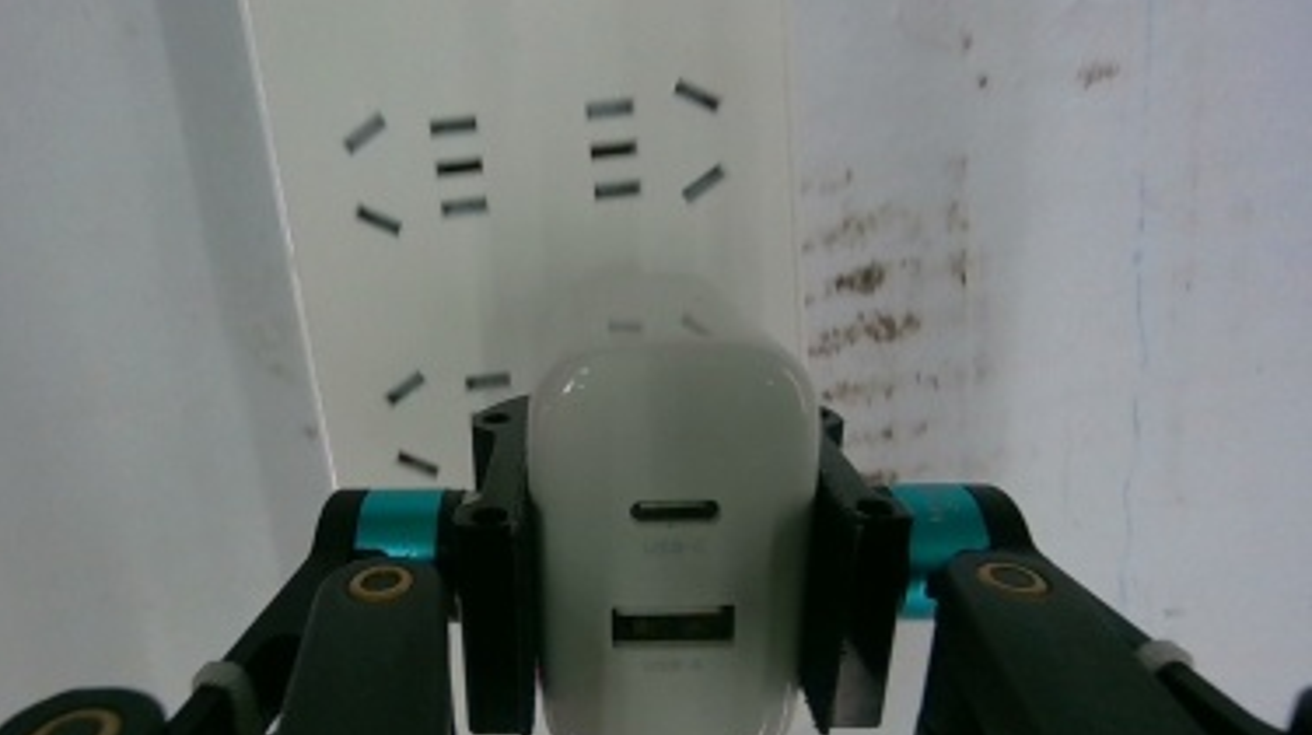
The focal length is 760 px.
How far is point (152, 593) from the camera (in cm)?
16.8
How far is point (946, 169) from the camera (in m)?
0.153
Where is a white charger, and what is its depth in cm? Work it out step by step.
Position in the image: (676, 411)
Edge pixels: (544, 537), (809, 537)
Size in the image = 809 - 544 = 265 px
Real size ≈ 3.0 cm
Depth = focal length · real size / size in the image = 760 · 3.0 / 265 = 8.6 cm
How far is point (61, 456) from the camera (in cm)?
16.1
